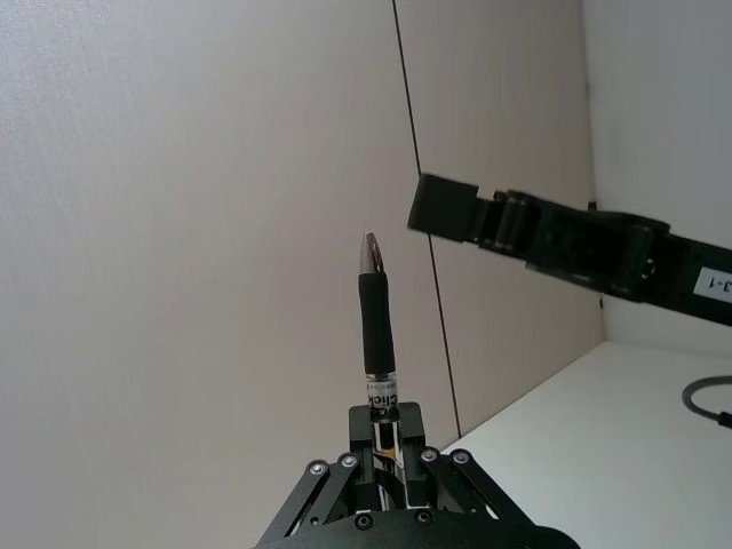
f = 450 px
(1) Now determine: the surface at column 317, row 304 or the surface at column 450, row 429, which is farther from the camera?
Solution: surface at column 450, row 429
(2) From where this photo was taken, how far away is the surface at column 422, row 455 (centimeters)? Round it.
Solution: 16
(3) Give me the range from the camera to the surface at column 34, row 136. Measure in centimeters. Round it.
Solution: 33
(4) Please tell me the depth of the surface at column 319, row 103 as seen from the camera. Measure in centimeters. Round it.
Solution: 47
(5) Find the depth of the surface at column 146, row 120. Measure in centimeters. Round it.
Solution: 37
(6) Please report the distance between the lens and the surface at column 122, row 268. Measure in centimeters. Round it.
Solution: 36
